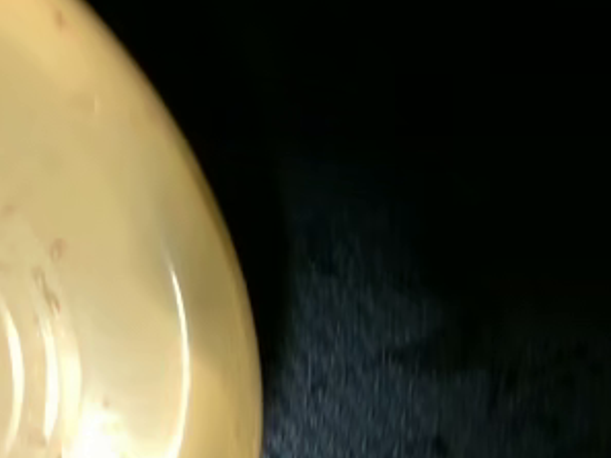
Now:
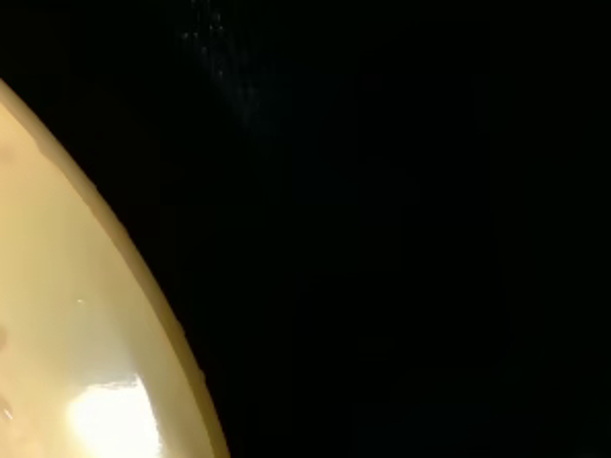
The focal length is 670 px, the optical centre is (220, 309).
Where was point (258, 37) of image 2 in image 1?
[296, 43]
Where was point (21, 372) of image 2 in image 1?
[75, 273]
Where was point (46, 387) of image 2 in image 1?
[94, 286]
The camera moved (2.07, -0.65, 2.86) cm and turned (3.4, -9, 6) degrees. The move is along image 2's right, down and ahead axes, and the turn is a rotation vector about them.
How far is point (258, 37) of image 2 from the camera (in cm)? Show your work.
In image 1: (296, 43)
Lens distortion: small
With the camera's turn undone = (296, 43) rotated by (-3.4, 9, -6) degrees = (376, 70)
Parallax in x = 376 - 258 = 118 px
Pixels from centre = 376 - 220 = 156 px
Depth = (focal length * move right - pixels from centre * move ahead) / parallax = (670 * 2.07 - 156 * 2.86) / 118 = (1386.9 - 446.16) / 118 = 940.74 / 118 = 8.0 cm
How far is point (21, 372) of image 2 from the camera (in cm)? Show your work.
In image 1: (75, 273)
Lens distortion: small
With the camera's turn undone = (75, 273) rotated by (-3.4, 9, -6) degrees = (182, 323)
Parallax in x = 182 - 21 = 161 px
Pixels from centre = 182 - 220 = -38 px
Depth = (focal length * move right - pixels from centre * move ahead) / parallax = (670 * 2.07 - (-38) * 2.86) / 161 = (1386.9 - (-108.68)) / 161 = 1495.58 / 161 = 9.3 cm
